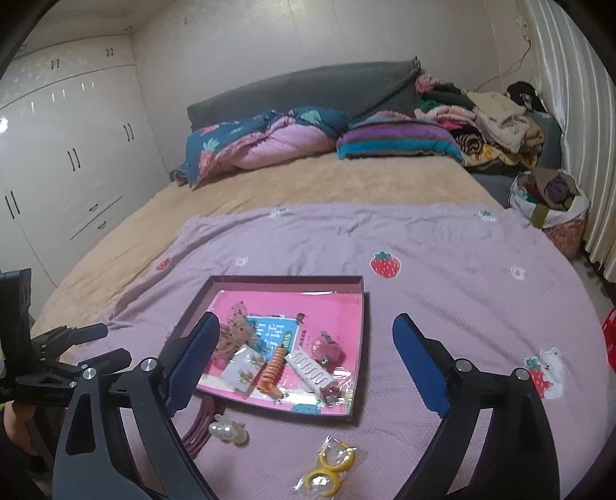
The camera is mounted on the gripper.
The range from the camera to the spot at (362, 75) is 1480 millimeters.
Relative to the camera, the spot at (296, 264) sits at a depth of 484 millimeters.
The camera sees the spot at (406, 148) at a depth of 952 millimeters.
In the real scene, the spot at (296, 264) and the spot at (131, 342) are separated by 405 millimeters, point to point.
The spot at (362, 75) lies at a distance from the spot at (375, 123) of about 925 millimeters.
